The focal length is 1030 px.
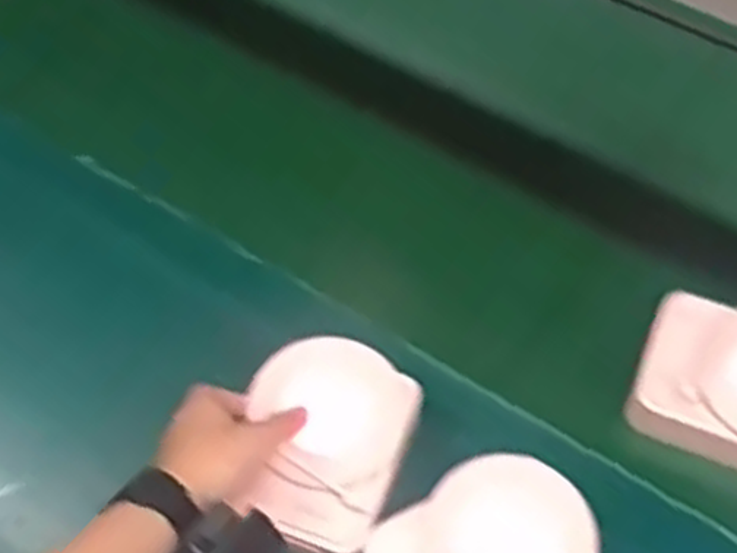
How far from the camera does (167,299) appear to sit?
0.89m

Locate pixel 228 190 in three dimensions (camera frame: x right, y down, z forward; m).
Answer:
(-0.122, -0.075, 0.896)

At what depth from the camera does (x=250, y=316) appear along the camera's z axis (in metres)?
0.92

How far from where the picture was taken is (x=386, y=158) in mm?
939

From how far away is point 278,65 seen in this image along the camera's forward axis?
2.882 ft

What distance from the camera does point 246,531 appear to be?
54.3 cm

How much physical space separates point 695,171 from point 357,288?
32.4 cm

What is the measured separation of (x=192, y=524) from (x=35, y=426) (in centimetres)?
36.4

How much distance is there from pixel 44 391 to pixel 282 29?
1.186 feet

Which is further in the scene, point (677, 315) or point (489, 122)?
point (489, 122)

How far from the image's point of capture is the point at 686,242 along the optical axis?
37.08 inches

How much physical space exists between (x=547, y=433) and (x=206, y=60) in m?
0.41

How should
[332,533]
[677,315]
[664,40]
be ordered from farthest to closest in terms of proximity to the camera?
[664,40] → [677,315] → [332,533]

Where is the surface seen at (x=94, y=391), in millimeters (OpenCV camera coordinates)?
(-233, 97, 876)

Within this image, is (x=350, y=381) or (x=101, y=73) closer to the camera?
(x=350, y=381)

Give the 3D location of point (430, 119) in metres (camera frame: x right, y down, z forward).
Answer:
(0.056, -0.143, 0.938)

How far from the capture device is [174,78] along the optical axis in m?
0.84

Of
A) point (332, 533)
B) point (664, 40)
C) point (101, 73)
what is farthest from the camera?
point (664, 40)

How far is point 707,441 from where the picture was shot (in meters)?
0.69

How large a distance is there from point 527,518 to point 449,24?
462 mm

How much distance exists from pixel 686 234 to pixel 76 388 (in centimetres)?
55.7

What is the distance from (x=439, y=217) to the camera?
95.9 centimetres
